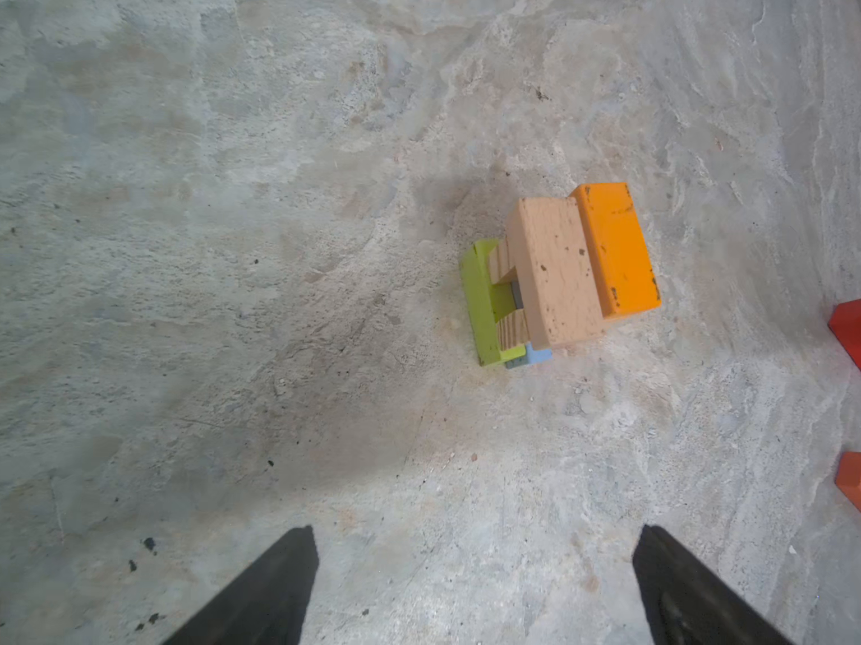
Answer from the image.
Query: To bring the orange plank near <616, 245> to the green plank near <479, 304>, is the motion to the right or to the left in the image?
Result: left
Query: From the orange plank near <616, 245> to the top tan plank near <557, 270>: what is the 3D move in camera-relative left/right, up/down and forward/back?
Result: left: 1.2 inches, down: 0.5 inches, back: 0.6 inches
